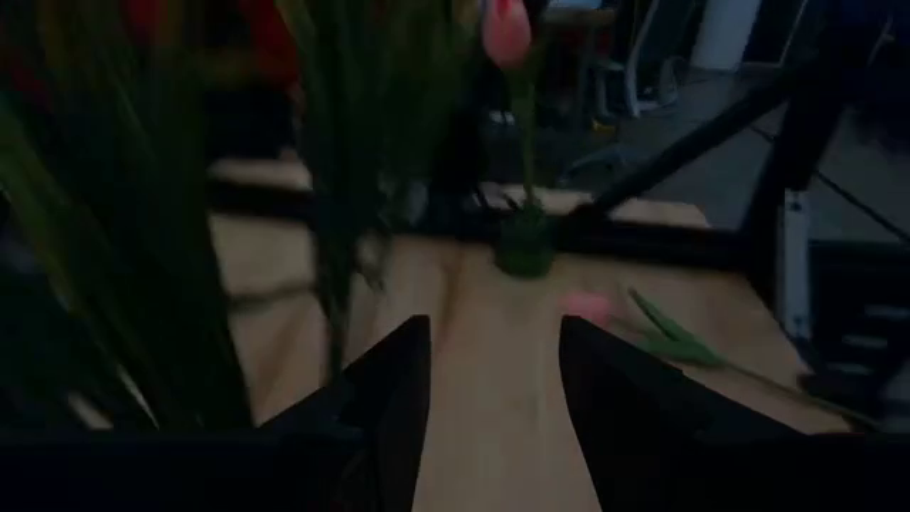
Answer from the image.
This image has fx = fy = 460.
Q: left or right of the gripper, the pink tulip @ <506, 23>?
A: Right.
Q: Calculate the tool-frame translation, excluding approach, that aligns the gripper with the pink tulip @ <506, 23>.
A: Right 1.8 centimeters / up 9.5 centimeters.
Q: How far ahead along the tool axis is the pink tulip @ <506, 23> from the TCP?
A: 20.8 centimeters.
